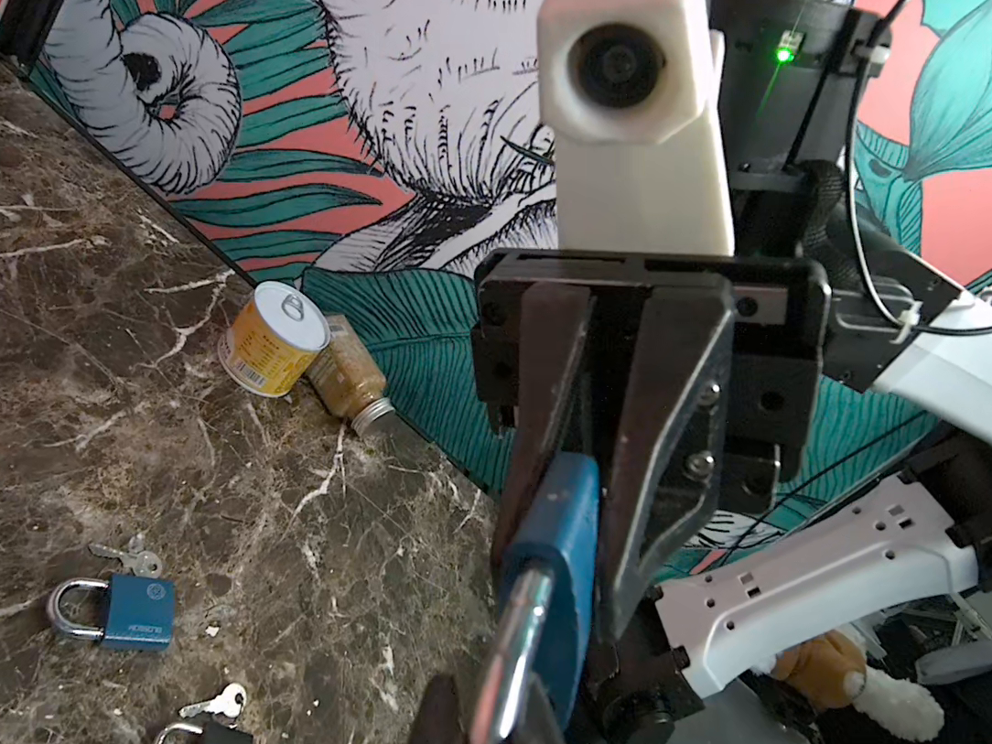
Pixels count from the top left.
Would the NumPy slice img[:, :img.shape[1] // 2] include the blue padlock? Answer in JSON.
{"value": "yes"}

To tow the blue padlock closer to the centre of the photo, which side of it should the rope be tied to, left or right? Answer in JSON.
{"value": "right"}

